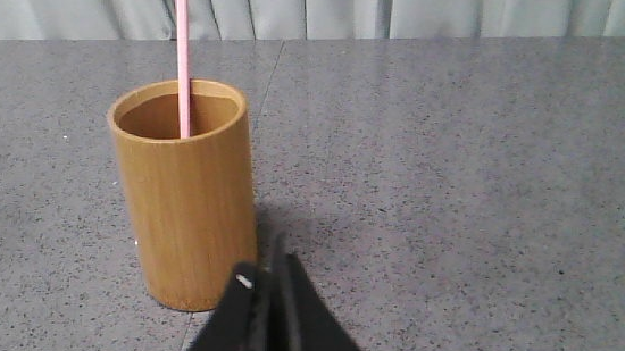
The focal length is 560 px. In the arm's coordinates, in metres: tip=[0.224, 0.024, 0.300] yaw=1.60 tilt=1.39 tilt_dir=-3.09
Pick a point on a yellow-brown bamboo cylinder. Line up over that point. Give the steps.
Yellow-brown bamboo cylinder: pixel (188, 202)
Where the gripper would land: below the image
Error right in the image ≈ -0.054 m
Error up in the image ≈ 0.171 m
Image right, in the arm's axes = (cos(yaw), sin(yaw)) = (cos(1.60), sin(1.60)) = (-0.029, 1.000)
Image up, in the arm's axes = (-sin(yaw), cos(yaw)) = (-1.000, -0.029)
Move = error right * image right + error up * image up = -0.054 * (-0.029, 1.000) + 0.171 * (-1.000, -0.029) = (-0.169, -0.059) m
New position = tip + move = (0.224, 0.024) + (-0.169, -0.059) = (0.055, -0.035) m
Length of the move = sqrt((-0.169)^2 + (-0.059)^2) = 0.179 m
Lined up to begin with (within 0.02 m)? 0.179 >= 0.02, so no
